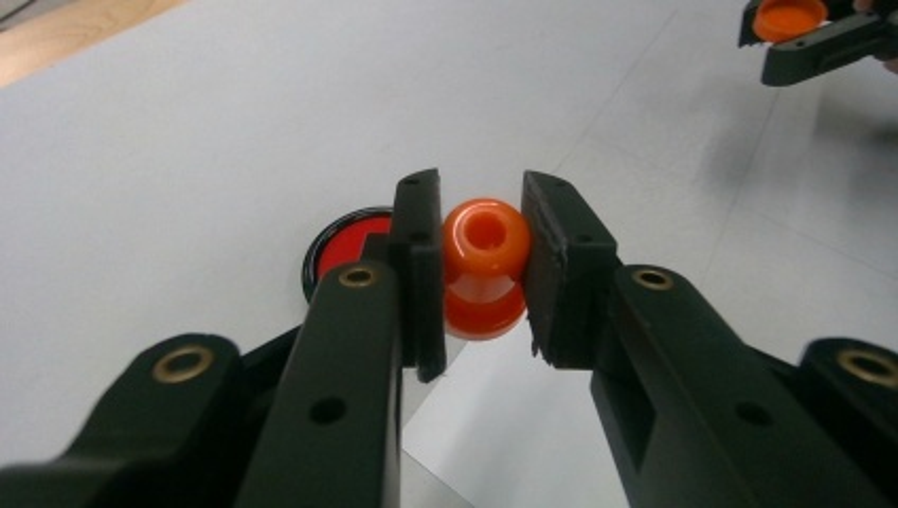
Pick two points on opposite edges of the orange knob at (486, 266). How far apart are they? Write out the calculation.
Physical size ~ 3.2 cm
Opposite edges: (486, 200), (486, 339)
Size in the image = 339 - 200 = 139 px
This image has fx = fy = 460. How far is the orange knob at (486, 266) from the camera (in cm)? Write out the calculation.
Depth = focal length * physical size / size in the image = 460 * 3.2 / 139 = 10.6 cm
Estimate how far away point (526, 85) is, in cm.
30.1
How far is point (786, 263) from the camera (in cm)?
23.3
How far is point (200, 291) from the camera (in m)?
0.203
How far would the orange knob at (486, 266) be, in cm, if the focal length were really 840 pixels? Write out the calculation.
Depth = focal length * physical size / size in the image = 840 * 3.2 / 139 = 19.3 cm
